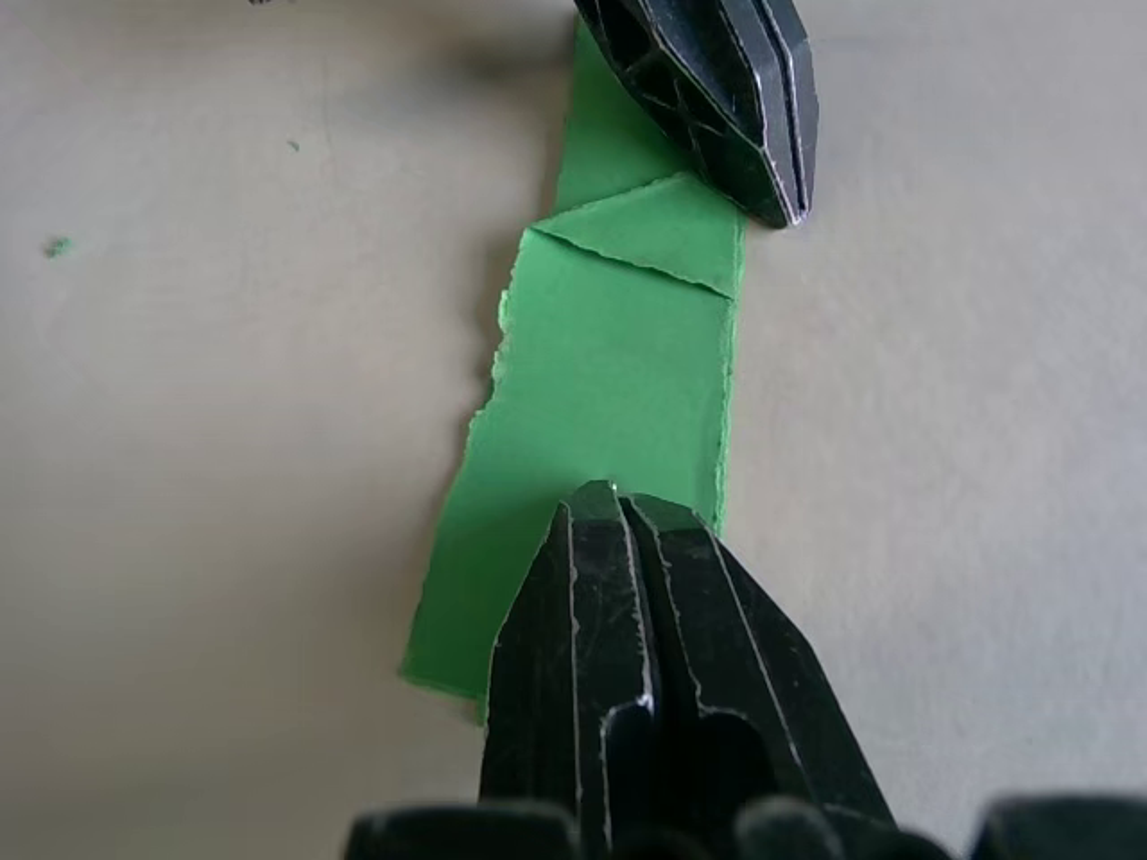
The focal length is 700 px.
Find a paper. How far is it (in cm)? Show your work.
Location: (619, 303)
Endpoints: (498, 355), (727, 420)
Size in the image = sqrt((727 - 498)**2 + (420 - 355)**2) = 238 px
Physical size ~ 3.8 cm
Distance from the camera = focal length * physical size / size in the image = 700 * 3.8 / 238 = 11.2 cm
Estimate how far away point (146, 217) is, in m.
0.115
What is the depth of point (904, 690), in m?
0.098
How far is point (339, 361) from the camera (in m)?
0.108
